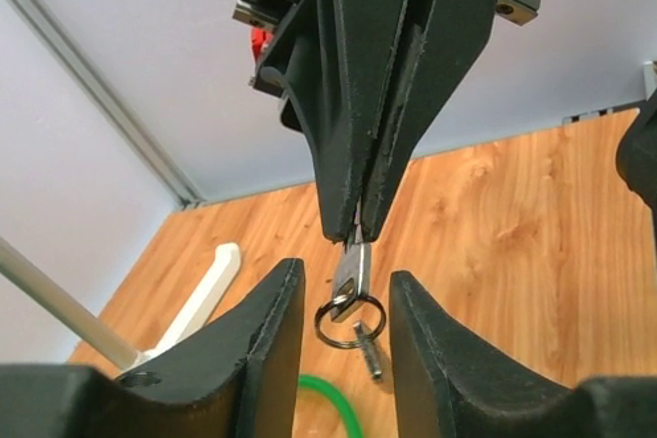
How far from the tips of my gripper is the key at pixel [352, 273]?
0.8 cm
